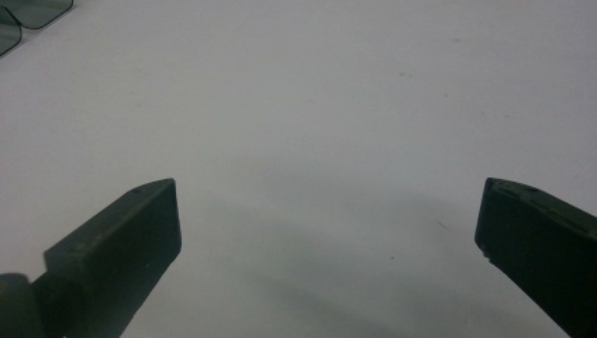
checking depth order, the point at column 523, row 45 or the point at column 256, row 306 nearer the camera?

the point at column 256, row 306

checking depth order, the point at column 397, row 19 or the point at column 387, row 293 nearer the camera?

the point at column 387, row 293

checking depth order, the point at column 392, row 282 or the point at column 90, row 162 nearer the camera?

the point at column 392, row 282

